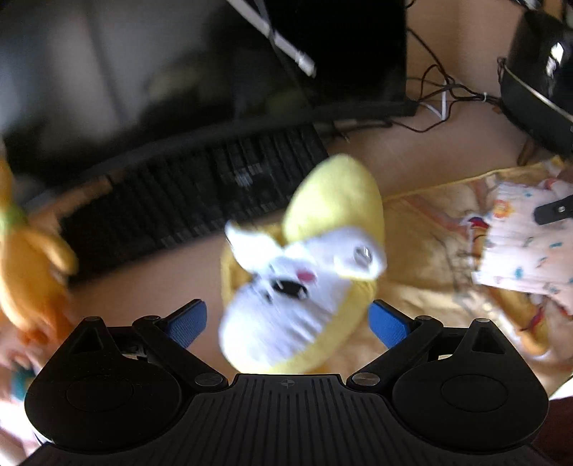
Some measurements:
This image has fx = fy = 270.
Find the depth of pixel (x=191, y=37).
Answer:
0.198 meters
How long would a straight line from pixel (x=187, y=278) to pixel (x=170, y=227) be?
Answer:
0.067 meters
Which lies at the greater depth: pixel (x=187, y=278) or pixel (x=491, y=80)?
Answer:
pixel (x=491, y=80)
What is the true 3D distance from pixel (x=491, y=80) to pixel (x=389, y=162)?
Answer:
0.390 meters
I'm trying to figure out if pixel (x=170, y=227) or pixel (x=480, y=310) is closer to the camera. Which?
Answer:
pixel (x=480, y=310)
